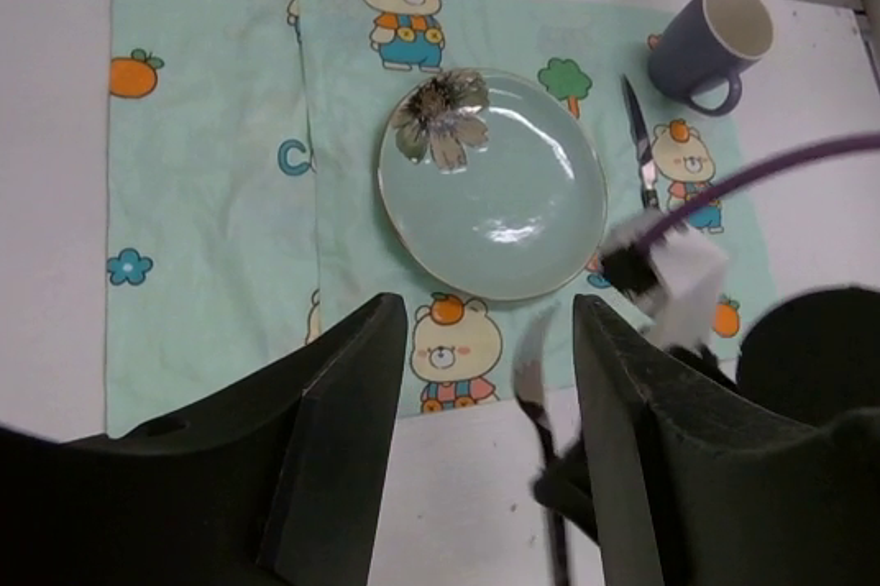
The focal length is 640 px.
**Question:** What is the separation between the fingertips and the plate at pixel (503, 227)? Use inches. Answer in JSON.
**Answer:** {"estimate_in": 14.8}

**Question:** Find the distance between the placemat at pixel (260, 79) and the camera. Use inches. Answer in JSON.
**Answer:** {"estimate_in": 18.9}

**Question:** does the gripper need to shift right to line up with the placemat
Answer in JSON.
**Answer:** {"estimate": false}

